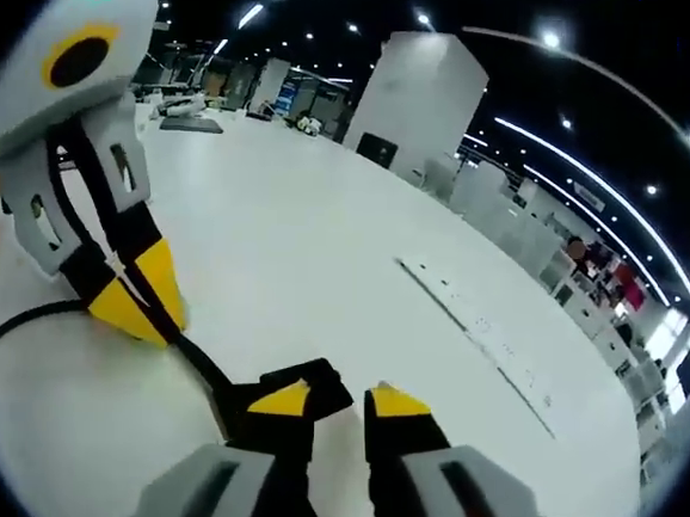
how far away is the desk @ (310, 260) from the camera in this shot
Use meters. 0.237
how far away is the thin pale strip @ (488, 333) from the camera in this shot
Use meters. 0.252
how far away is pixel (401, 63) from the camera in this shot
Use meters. 2.395
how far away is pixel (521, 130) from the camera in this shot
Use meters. 3.353
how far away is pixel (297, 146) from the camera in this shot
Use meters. 0.792
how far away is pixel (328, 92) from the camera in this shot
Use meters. 4.838
